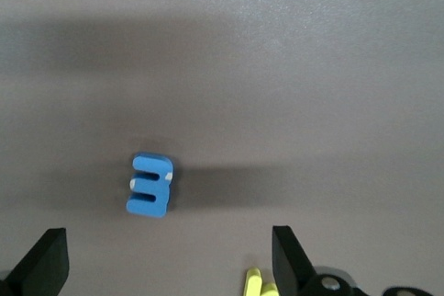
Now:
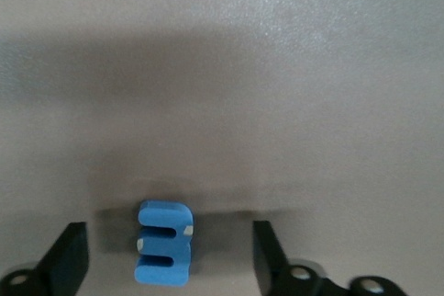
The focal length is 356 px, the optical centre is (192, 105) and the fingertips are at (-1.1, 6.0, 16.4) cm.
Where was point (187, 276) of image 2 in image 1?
[165, 210]
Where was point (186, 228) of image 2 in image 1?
[167, 174]
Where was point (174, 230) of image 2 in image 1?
[158, 175]
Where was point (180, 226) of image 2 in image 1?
[163, 172]
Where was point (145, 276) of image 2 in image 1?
[134, 207]
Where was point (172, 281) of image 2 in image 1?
[153, 213]
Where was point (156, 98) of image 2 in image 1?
[155, 75]
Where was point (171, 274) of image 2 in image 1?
[153, 207]
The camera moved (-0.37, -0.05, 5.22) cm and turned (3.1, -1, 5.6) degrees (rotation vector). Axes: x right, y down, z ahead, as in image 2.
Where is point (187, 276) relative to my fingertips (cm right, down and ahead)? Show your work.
In image 1: (165, 210)
Lens distortion: small
Without the rotation = (165, 210) rotated by (-3.1, 1, -5.6) degrees = (182, 233)
Disparity in y = 233 − 276 = -43 px
Pixels from centre = 233 − 105 = 128 px
Depth = (focal length × move down − pixels from centre × move ahead) ÷ disparity = (356 × (-0.05) − 128 × 5.22) ÷ (-43) = (-17.8 − 668.16) ÷ (-43) = -685.96 ÷ (-43) = 16.0 cm
Right of the camera = (x − centre x) × depth ÷ focal length = (187 − 192) × 16.0 ÷ 356 = -0.2 cm
Down from the camera = (y − centre y) × depth ÷ focal length = (276 − 105) × 16.0 ÷ 356 = 7.7 cm
Offset = (right, down, depth) − fingertips = (-0.2, 7.7, 16.0) − (-1.1, 6.0, 16.4) = (0.9, 1.7, -0.4) cm
Between the fingers? maybe
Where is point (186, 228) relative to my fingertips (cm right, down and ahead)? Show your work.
In image 1: (167, 174)
Lens distortion: small
Without the rotation = (167, 174) rotated by (-3.1, 1, -5.6) degrees = (181, 196)
Disparity in y = 196 − 228 = -32 px
Pixels from centre = 196 − 105 = 91 px
Depth = (focal length × move down − pixels from centre × move ahead) ÷ disparity = (356 × (-0.05) − 91 × 5.22) ÷ (-32) = (-17.8 − 475.02) ÷ (-32) = -492.82 ÷ (-32) = 15.4 cm
Right of the camera = (x − centre x) × depth ÷ focal length = (186 − 192) × 15.4 ÷ 356 = -0.3 cm
Down from the camera = (y − centre y) × depth ÷ focal length = (228 − 105) × 15.4 ÷ 356 = 5.3 cm
Offset = (right, down, depth) − fingertips = (-0.3, 5.3, 15.4) − (-1.1, 6.0, 16.4) = (0.8, -0.7, -1.0) cm
Between the fingers? yes
